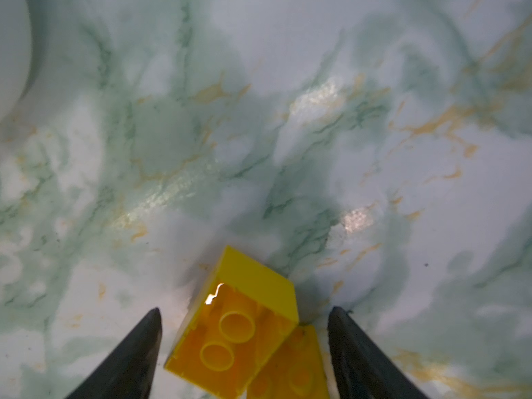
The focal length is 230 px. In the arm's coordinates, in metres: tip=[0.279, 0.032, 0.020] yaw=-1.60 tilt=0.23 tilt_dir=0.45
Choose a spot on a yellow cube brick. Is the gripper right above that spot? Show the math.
Yellow cube brick: at (242, 315)
Going straight down, the gripper lands at: (241, 321)
Gap right in the picture ≈ 0.002 m
Gap up in the picture ≈ 0.013 m
Picture right, in the arm's axes = (cos(yaw), sin(yaw)) = (cos(-1.60), sin(-1.60)) = (-0.029, -1.000)
Picture up, in the arm's axes = (-sin(yaw), cos(yaw)) = (1.000, -0.029)
Move = gap right · picture right + gap up · picture up = 0.002 · (-0.029, -1.000) + 0.013 · (1.000, -0.029) = (0.013, -0.002) m
Goal = tip + move = (0.279, 0.032) + (0.013, -0.002) = (0.292, 0.030) m
Distance to move = √(0.013² + (-0.002)²) = 0.013 m
Lined up (within 0.02 m)? 0.013 < 0.02, so yes
